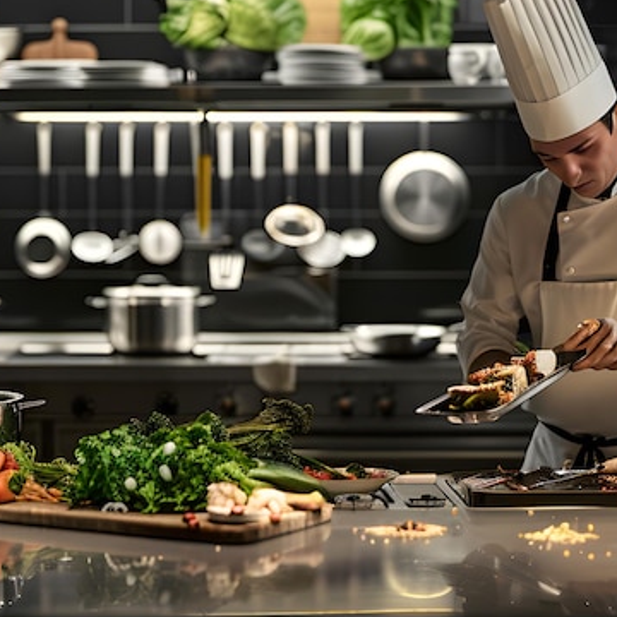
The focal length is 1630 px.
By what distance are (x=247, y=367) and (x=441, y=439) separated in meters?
0.62

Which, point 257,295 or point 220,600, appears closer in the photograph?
point 220,600

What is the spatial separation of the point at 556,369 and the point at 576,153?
637 mm

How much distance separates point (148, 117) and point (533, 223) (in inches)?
80.9

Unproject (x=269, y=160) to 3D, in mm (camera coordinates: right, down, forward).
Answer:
(-133, -511, 5628)

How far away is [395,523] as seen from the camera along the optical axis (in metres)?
2.90

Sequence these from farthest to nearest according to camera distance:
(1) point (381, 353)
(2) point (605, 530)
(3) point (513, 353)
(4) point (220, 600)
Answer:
(1) point (381, 353)
(3) point (513, 353)
(2) point (605, 530)
(4) point (220, 600)

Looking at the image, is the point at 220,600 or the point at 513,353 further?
the point at 513,353

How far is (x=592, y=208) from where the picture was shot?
381 cm

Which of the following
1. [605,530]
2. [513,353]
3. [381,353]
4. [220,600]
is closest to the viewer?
[220,600]

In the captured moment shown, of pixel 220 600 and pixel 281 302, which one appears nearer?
pixel 220 600

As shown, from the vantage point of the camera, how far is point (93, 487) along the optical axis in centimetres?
292

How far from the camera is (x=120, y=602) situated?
2.37 metres

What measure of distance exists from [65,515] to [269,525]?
368 millimetres

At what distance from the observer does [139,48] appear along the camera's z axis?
5626 mm

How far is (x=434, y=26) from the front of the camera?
16.9 feet

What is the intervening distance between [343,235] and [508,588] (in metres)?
3.26

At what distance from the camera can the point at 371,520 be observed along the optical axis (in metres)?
2.93

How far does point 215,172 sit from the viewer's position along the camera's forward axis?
563 cm

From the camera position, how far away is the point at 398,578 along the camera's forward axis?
2491 mm

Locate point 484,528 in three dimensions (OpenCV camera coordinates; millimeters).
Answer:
(305, 381, 2847)

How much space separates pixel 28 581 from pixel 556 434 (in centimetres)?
164

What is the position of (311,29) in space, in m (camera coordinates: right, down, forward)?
(0.01, -0.91, 5.31)
